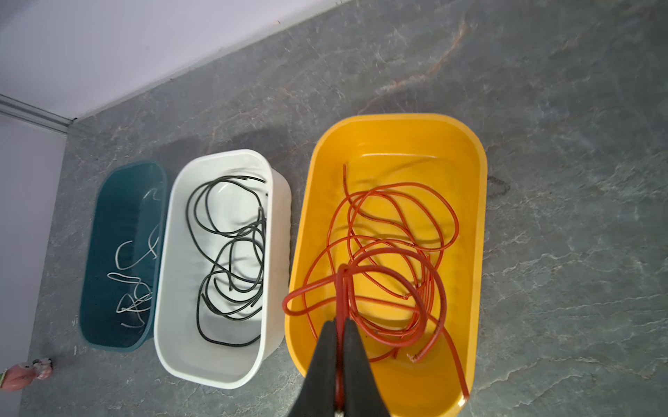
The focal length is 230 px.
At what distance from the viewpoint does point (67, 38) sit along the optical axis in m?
0.420

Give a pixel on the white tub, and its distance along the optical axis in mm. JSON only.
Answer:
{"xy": [216, 364], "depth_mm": 276}

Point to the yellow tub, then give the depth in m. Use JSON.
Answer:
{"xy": [477, 235], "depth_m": 0.186}

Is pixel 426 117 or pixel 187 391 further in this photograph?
pixel 187 391

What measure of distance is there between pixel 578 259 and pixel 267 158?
0.371 meters

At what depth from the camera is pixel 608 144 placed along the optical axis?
22.0 cm

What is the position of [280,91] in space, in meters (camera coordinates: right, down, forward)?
(-0.090, -0.162, 0.369)

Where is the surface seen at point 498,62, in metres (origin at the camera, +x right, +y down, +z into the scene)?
(0.182, -0.148, 0.266)

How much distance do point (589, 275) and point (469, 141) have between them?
0.157 m

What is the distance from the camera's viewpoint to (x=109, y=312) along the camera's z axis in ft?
1.203

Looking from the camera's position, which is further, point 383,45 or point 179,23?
point 179,23

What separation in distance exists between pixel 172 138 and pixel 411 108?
42.9 centimetres

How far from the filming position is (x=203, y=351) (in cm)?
29.8

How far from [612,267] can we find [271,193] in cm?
32.6

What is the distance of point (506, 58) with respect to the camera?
264mm

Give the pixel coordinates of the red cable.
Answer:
[341,292]

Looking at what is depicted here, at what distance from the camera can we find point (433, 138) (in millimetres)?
237

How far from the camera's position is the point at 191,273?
32.8 centimetres

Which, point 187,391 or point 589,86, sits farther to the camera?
point 187,391

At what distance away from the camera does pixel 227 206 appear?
35.9 cm
